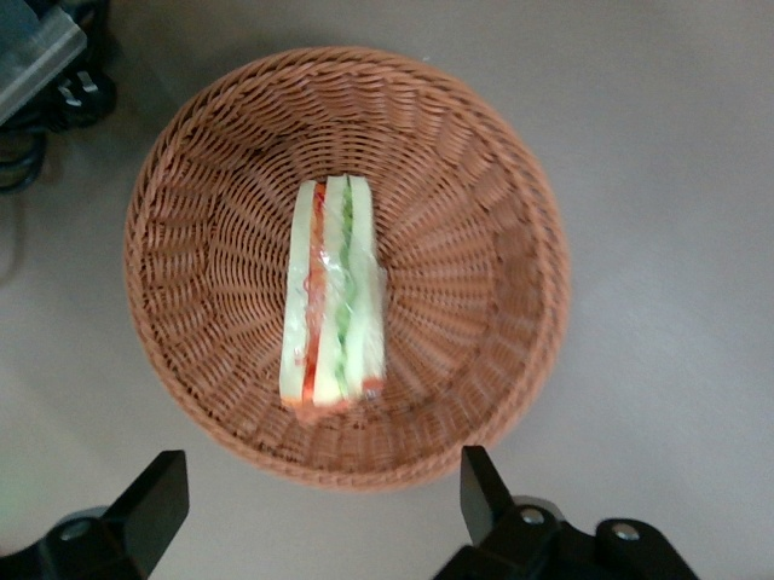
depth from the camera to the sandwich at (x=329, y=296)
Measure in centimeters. 26.4 cm
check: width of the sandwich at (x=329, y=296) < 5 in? yep
